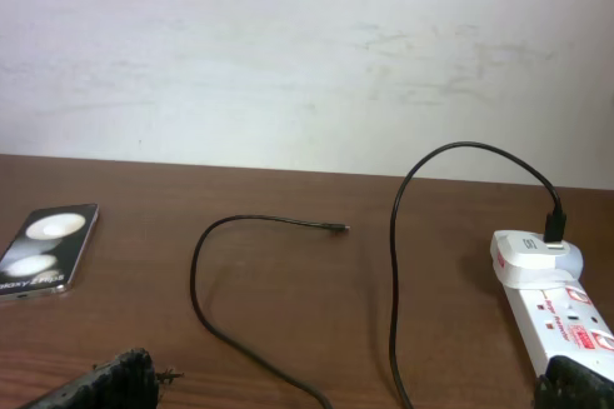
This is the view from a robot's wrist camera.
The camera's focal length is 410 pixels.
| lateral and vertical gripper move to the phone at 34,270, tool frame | 30.3 centimeters left / 12.8 centimeters down |
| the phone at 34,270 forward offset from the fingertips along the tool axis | 25.5 centimeters |
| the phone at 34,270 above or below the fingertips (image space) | above |
